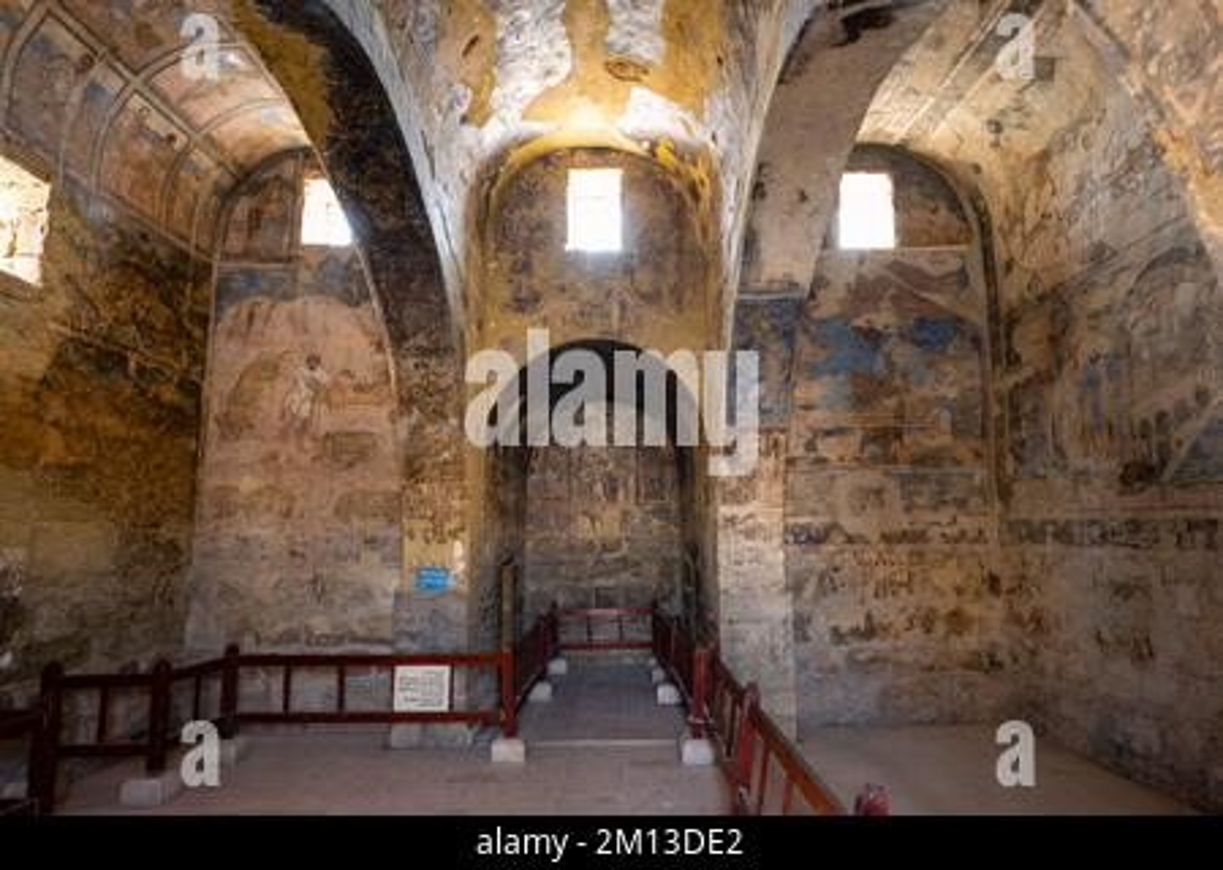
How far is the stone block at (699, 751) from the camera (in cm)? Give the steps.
Edges: (679, 751), (714, 751)
True span ≈ 27.4 cm
Span in the image = 714 − 679 = 35 px
Focal length ≈ 760 px
Distance from the camera = focal length × true span / span in the image = 760 × 27.4 / 35 = 595.0 cm
